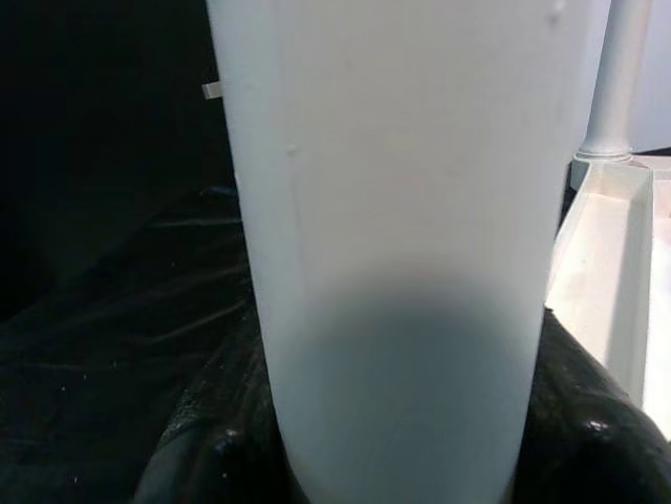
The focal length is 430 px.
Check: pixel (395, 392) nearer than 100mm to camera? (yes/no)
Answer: yes
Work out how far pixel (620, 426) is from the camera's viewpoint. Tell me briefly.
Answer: 54mm from the camera.
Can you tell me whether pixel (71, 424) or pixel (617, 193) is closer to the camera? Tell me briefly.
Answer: The nearer one is pixel (71, 424).
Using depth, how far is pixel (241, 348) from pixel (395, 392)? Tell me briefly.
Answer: Around 26mm, point to point.
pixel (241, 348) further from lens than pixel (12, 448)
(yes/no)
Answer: no
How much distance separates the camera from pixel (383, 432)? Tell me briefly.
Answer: I'd estimate 54mm.
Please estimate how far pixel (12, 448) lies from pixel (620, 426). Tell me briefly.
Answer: It comes to 234mm.
